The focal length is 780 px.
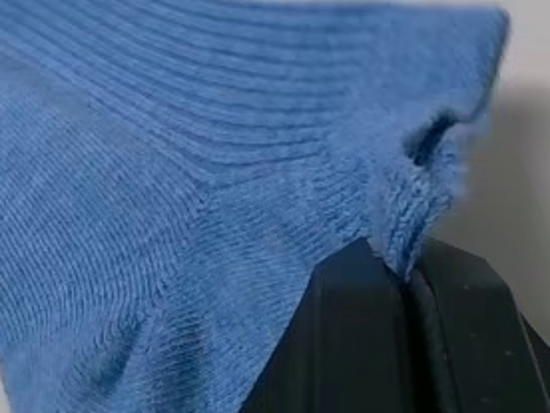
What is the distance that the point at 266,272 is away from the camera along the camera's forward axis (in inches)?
4.90

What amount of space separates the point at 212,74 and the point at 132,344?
0.188 feet

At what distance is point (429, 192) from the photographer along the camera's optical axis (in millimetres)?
86

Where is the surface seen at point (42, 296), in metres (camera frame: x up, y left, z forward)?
(-0.018, 0.045, 0.157)

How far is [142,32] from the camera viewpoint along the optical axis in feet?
0.593

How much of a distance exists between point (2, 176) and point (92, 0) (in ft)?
0.162

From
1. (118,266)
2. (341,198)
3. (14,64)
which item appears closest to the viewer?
(341,198)

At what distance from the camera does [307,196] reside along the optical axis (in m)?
0.127

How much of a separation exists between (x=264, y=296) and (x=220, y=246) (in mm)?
16

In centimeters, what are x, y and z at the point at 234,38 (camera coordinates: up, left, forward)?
(3.4, 0.8, 15.9)

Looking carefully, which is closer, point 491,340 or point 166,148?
point 491,340

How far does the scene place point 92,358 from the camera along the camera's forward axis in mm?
135

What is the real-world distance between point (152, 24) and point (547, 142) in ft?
0.305

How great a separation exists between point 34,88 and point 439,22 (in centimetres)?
10.8

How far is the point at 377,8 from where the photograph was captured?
14.0 centimetres

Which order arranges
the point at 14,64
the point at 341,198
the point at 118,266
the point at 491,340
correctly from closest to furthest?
the point at 491,340 < the point at 341,198 < the point at 118,266 < the point at 14,64

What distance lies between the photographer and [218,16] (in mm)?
166

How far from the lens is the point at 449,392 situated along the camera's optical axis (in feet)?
0.216

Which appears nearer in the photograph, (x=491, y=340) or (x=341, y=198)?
(x=491, y=340)

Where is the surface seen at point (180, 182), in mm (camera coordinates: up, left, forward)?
(4, 18, 150)

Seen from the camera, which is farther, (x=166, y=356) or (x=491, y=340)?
(x=166, y=356)

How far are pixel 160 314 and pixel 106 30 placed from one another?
0.087 meters

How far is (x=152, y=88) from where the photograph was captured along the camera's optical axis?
17.0 cm
